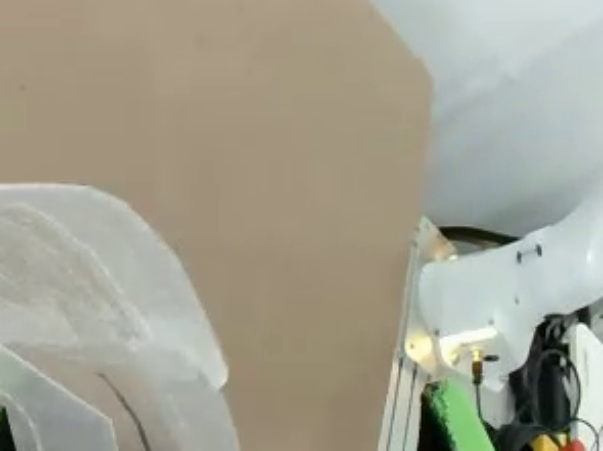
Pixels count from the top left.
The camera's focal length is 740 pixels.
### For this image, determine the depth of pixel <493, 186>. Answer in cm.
about 185 cm

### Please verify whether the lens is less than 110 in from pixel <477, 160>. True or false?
true

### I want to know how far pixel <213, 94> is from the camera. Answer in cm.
about 58 cm

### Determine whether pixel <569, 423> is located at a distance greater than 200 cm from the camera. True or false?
false

